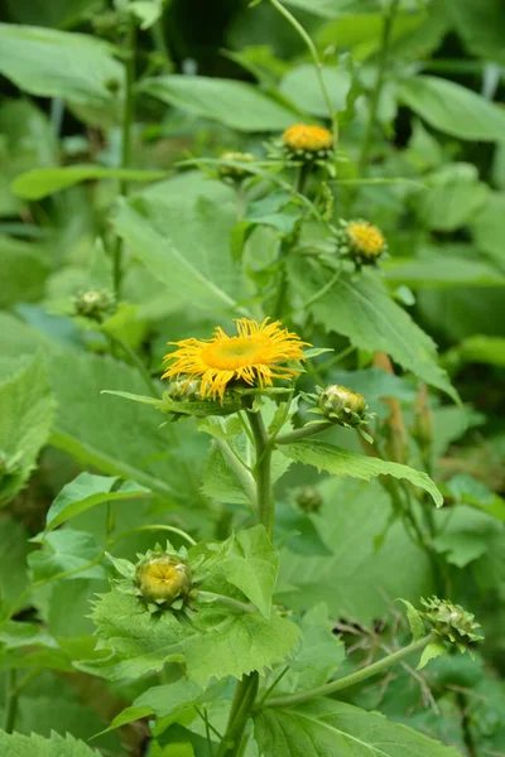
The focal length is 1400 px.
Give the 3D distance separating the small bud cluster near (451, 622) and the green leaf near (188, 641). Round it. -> approx. 5 inches
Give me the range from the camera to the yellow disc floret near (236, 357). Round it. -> approx. 25 inches
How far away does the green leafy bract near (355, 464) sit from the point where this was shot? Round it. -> approx. 26 inches
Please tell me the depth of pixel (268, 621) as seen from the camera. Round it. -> approx. 27 inches
